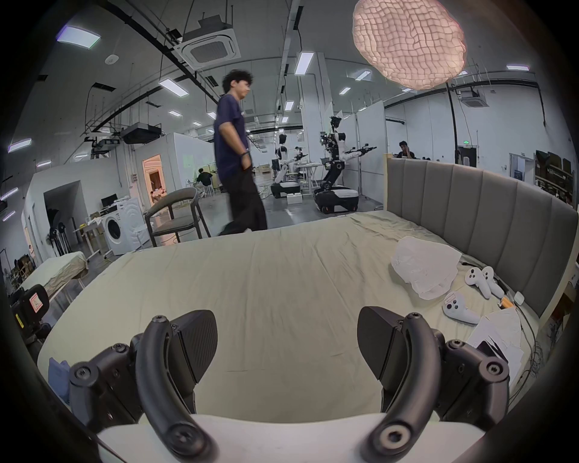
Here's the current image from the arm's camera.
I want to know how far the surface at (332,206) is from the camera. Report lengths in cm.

253.5 cm

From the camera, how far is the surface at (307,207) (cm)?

310.6 cm

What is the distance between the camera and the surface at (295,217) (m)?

2.712 m

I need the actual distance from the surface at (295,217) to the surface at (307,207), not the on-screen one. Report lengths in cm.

50.1 cm

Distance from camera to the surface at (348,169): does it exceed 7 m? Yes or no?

No

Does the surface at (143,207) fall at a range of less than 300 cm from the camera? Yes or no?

No

